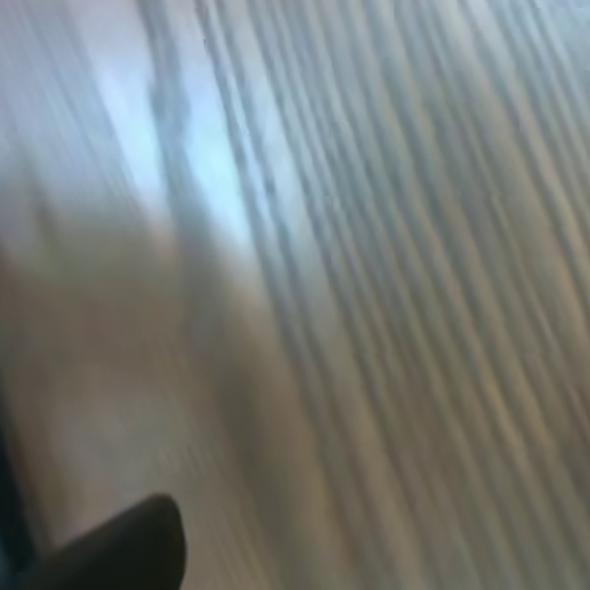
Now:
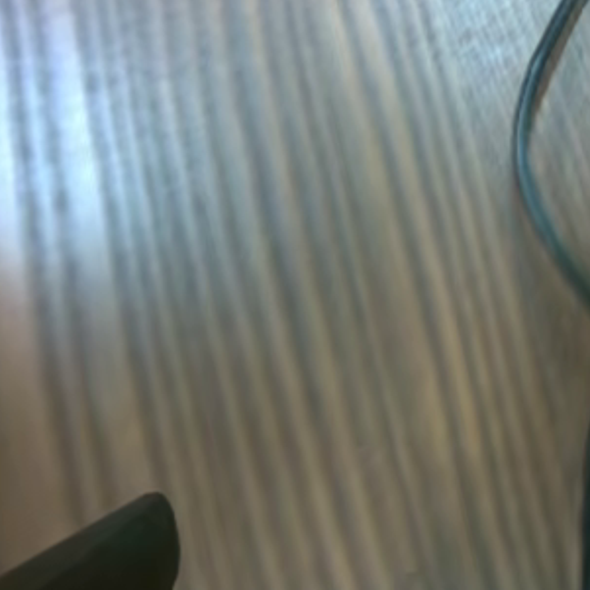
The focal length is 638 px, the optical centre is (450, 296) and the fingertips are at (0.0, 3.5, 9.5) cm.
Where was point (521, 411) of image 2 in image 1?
out of view
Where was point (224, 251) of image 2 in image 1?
[392, 203]
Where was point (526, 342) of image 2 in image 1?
out of view
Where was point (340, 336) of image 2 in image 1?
[489, 255]
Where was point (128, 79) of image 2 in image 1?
[305, 87]
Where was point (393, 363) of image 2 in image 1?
[533, 270]
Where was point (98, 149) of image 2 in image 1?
[291, 145]
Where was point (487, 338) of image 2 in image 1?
out of view
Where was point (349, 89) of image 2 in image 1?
[472, 61]
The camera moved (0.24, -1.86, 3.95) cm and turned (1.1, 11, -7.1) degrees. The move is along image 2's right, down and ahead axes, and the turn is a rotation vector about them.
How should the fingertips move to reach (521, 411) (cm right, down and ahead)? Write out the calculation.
Same point in image 1: out of view, so can't triangulate
Depth by eye: about 14.7 cm
Right of the camera = (x - centre x) * depth / focal length = (521 - 450) * 14.7 / 638 = 1.6 cm
Down from the camera = (y - centre y) * depth / focal length = (411 - 296) * 14.7 / 638 = 2.6 cm
Offset = (right, down, depth) - fingertips = (1.6, 2.6, 14.7) - (0.0, 3.5, 9.5) = (1.6, -0.9, 5.2) cm
If I closed now, would that point be between the fingertips? no
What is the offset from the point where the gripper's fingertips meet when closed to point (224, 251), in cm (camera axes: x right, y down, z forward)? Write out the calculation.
Same point in image 1: (392, 203)
Lens distortion: small
Corrected for the turn = (392, 203) rotated by (-1.1, -11, 7.1) degrees = (277, 198)
Parallax in x = 277 - 224 = 53 px
Pixels from centre = 277 - 450 = -173 px
Depth = (focal length * move right - pixels from centre * move ahead) / parallax = (638 * 0.24 - (-173) * 3.95) / 53 = (153.12 - (-683.35)) / 53 = 836.47 / 53 = 15.8 cm
Right of the camera = (x - centre x) * depth / focal length = (224 - 450) * 15.8 / 638 = -5.6 cm
Down from the camera = (y - centre y) * depth / focal length = (251 - 296) * 15.8 / 638 = -1.1 cm
Offset = (right, down, depth) - fingertips = (-5.6, -1.1, 15.8) - (0.0, 3.5, 9.5) = (-5.6, -4.6, 6.3) cm
If I closed now, would that point be between the fingertips? no
